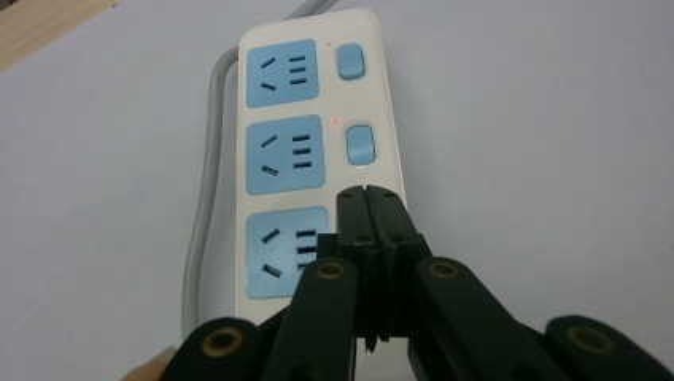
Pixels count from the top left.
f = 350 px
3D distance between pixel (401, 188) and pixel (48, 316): 18.6 cm
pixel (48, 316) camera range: 17.2 cm
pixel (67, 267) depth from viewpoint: 17.9 cm
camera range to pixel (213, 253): 17.0 cm
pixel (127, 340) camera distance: 16.2 cm
